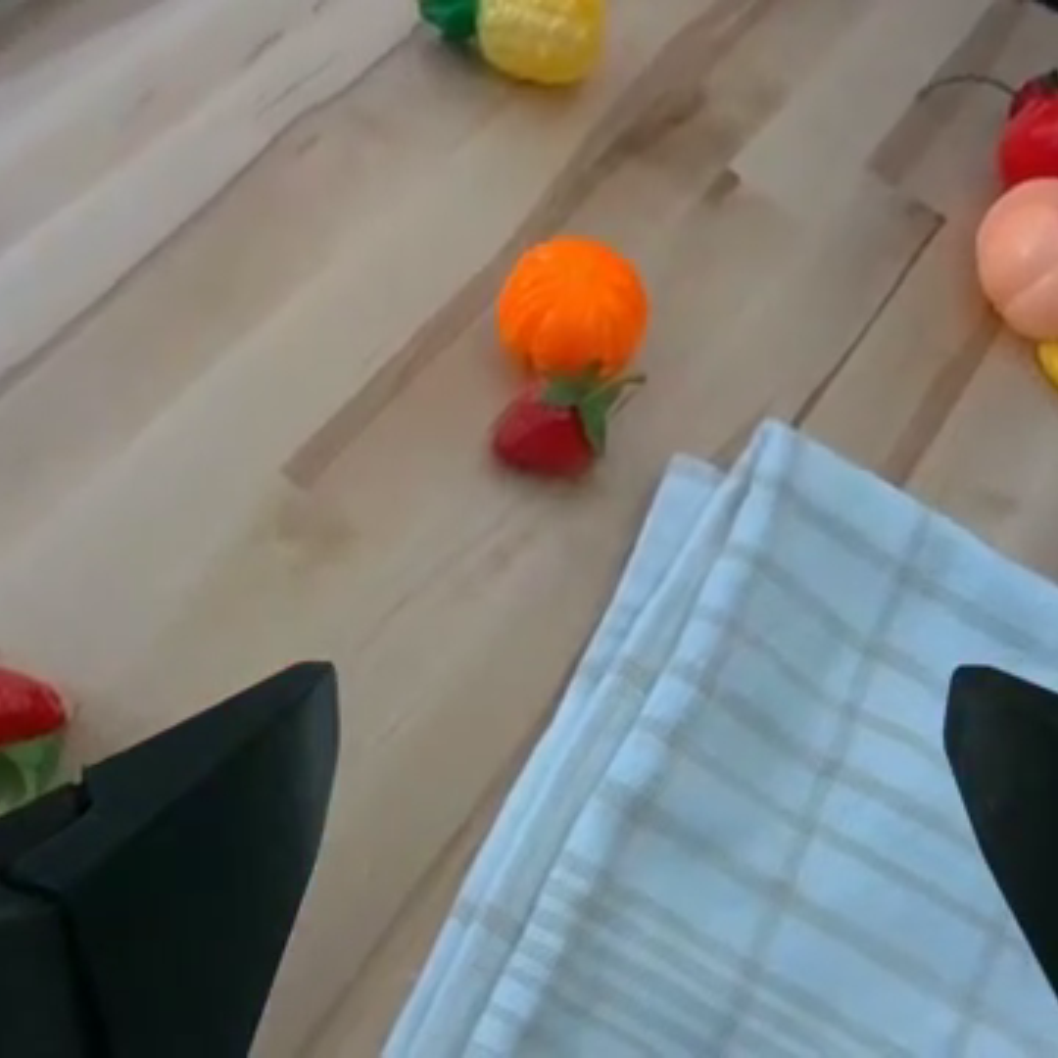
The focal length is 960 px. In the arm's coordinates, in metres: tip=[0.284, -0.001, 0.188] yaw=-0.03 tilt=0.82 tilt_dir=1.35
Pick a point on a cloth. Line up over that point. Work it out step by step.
Cloth: pixel (733, 900)
Spot straight below the gripper: (477, 877)
Offset right in the image ≈ 0.070 m
Offset up in the image ≈ -0.005 m
Image right, in the arm's axes = (cos(yaw), sin(yaw)) = (cos(-0.03), sin(-0.03)) = (1.000, -0.030)
Image up, in the arm's axes = (-sin(yaw), cos(yaw)) = (0.030, 1.000)
Move = offset right × image right + offset up × image up = 0.070 × (1.000, -0.030) + (-0.005) × (0.030, 1.000) = (0.070, -0.007) m
Goal = tip + move = (0.284, -0.001) + (0.070, -0.007) = (0.354, -0.008) m
Distance to move = √(0.070² + (-0.007)²) = 0.070 m
Lined up to begin with (within 0.02 m)? 0.070 ≥ 0.02, so no
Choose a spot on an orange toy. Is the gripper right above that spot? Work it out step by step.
Orange toy: pixel (574, 307)
Spot straight below the gripper: (477, 877)
Offset right in the image ≈ 0.023 m
Offset up in the image ≈ 0.180 m
Image right, in the arm's axes = (cos(yaw), sin(yaw)) = (cos(-0.03), sin(-0.03)) = (1.000, -0.030)
Image up, in the arm's axes = (-sin(yaw), cos(yaw)) = (0.030, 1.000)
Move = offset right × image right + offset up × image up = 0.023 × (1.000, -0.030) + 0.180 × (0.030, 1.000) = (0.028, 0.179) m
Goal = tip + move = (0.284, -0.001) + (0.028, 0.179) = (0.312, 0.178) m
Distance to move = √(0.028² + 0.179²) = 0.181 m
Lined up (within 0.02 m)? 0.181 ≥ 0.02, so no
